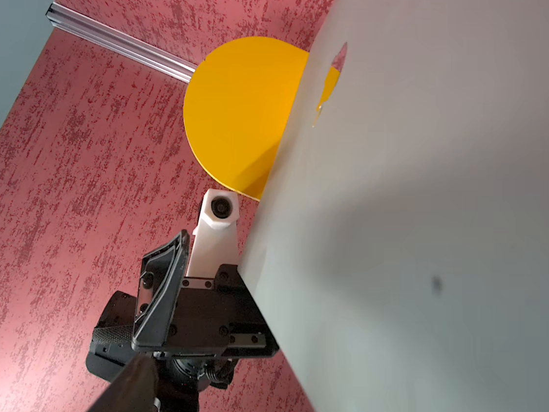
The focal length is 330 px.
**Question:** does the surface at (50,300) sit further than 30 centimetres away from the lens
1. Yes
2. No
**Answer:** 1

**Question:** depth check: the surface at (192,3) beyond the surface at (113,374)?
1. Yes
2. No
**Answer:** 1

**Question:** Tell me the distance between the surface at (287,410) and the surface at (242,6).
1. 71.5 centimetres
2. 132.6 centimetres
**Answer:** 1

